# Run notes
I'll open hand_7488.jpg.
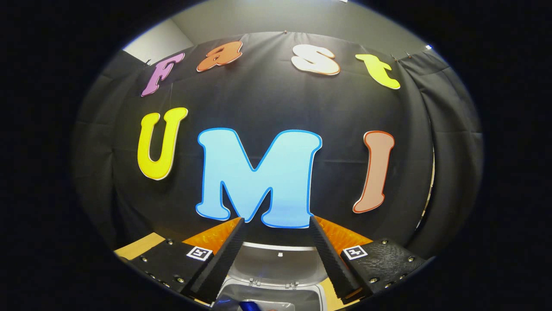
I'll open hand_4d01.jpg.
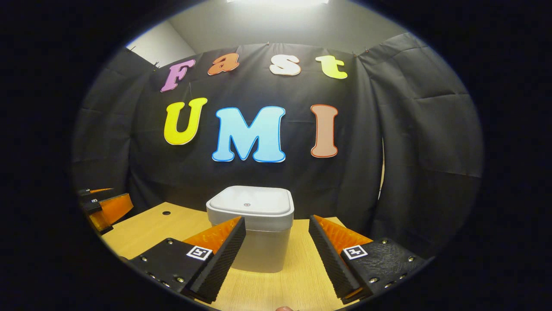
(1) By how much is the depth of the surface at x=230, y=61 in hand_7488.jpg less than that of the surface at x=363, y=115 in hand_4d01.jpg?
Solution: 25.4 cm
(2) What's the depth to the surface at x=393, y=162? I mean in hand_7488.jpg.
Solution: approx. 36.6 cm
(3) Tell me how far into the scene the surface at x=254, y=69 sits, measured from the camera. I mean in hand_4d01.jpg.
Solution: approx. 65.2 cm
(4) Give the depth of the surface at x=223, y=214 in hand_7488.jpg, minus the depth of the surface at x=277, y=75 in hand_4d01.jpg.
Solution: -30.7 cm
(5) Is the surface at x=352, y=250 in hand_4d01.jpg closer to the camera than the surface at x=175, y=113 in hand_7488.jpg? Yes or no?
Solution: yes
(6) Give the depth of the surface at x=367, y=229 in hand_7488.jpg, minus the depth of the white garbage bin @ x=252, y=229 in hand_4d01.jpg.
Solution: 14.2 cm
